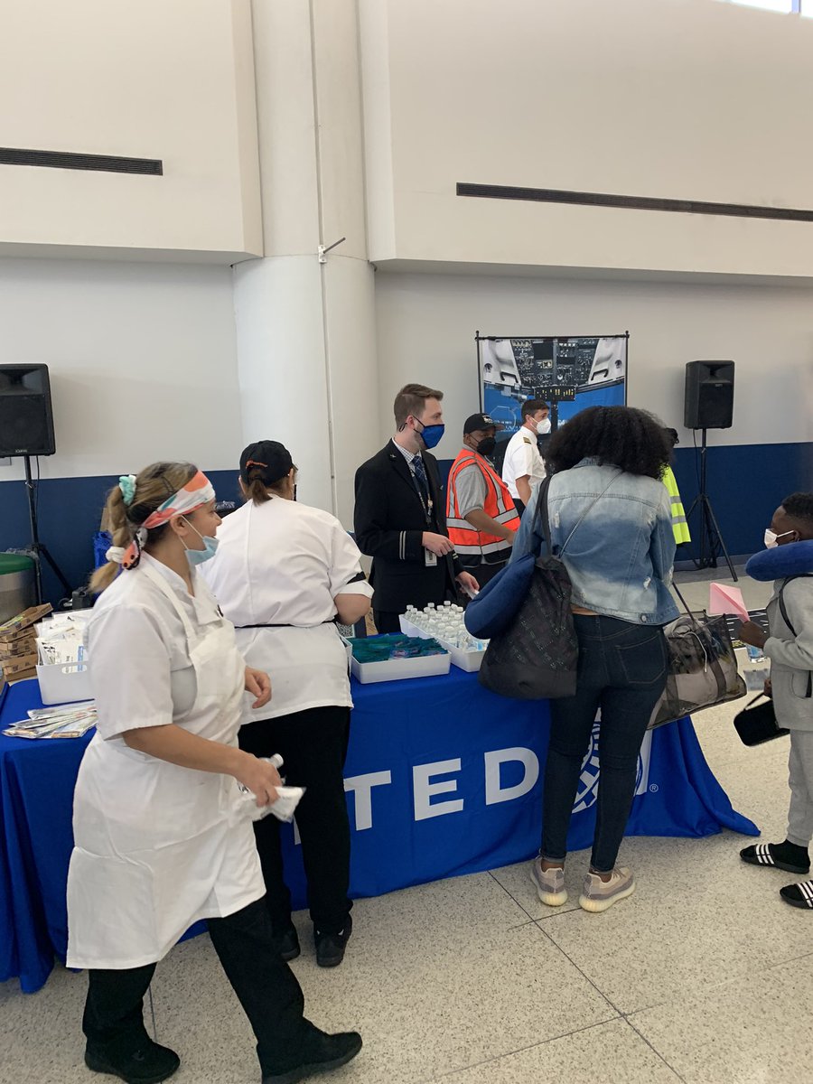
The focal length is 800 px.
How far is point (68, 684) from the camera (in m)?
2.273
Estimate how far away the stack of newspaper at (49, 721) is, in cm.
212.5
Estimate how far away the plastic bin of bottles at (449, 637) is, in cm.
271.1
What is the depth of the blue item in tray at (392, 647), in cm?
254.1
